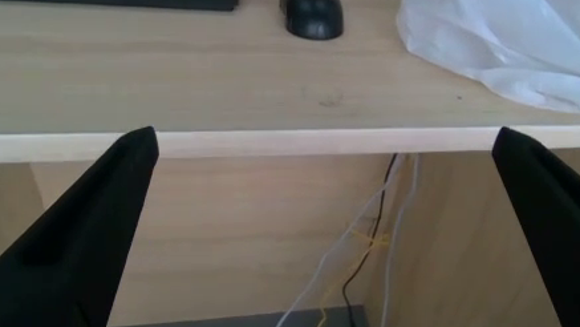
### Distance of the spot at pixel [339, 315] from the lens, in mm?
1101 millimeters

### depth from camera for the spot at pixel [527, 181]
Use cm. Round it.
11 centimeters

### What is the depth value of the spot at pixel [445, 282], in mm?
745 millimeters

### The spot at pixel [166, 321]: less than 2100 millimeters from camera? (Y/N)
Y

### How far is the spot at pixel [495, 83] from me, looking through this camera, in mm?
299 millimeters

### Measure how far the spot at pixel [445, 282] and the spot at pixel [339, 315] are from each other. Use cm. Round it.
43 centimeters

